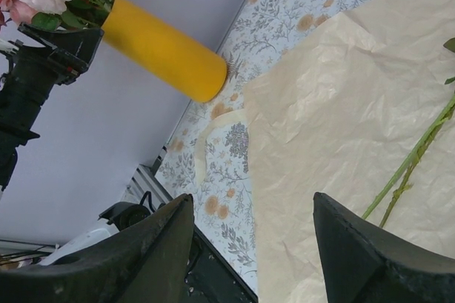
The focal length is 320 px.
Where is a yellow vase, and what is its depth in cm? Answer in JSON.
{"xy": [148, 40], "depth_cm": 61.9}
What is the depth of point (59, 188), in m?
0.812
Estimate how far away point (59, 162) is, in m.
0.788
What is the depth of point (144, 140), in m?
0.898
